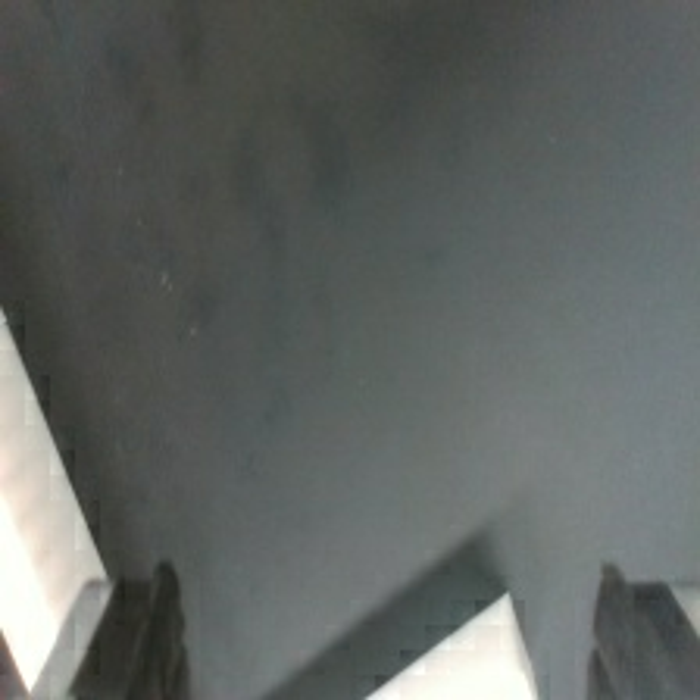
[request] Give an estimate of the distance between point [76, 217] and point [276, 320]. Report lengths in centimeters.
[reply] The distance is about 8.0 centimeters.
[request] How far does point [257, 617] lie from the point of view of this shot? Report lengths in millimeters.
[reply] About 204 millimeters from the camera.
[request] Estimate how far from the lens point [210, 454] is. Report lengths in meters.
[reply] It's 0.195 meters away.
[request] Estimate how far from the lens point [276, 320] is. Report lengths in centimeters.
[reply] Depth: 18.5 centimeters.
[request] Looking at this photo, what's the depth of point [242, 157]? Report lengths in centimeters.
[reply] That's 17.9 centimeters.
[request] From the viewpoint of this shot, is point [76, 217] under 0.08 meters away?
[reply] No.
